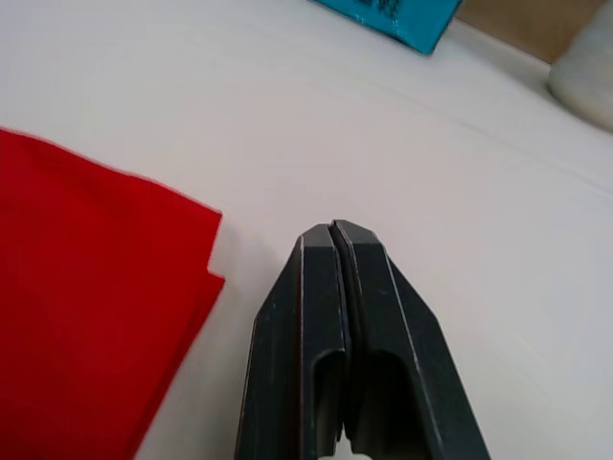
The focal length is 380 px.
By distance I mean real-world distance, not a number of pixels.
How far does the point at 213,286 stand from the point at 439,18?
316 millimetres

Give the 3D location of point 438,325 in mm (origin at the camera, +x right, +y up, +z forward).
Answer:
(22, -16, 63)

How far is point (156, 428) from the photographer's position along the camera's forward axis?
7.7 cm

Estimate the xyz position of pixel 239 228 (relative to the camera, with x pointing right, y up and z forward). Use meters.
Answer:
(-0.020, 0.000, 0.114)

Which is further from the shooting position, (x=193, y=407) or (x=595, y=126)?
(x=595, y=126)

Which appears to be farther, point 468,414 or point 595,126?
point 595,126

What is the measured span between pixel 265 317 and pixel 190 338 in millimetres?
37

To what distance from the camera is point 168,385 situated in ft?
0.273

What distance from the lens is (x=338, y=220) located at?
0.091 m

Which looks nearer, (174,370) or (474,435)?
(474,435)

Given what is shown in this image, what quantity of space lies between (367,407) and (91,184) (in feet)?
0.314

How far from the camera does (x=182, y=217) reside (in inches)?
4.38

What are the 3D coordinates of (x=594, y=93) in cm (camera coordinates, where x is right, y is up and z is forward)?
(27.2, 12.7, 35.0)

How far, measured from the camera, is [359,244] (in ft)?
0.241

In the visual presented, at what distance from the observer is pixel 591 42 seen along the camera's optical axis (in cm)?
35.2

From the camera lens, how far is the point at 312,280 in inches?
2.57

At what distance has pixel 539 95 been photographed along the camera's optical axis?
1.226 ft

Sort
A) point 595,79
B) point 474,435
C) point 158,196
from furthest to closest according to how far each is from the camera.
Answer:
point 595,79 > point 158,196 > point 474,435

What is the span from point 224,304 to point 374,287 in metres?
0.048

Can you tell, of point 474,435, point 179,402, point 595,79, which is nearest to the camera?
point 474,435

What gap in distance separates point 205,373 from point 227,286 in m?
0.023

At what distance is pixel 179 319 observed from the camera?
0.093m

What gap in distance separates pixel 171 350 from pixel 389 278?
55 millimetres
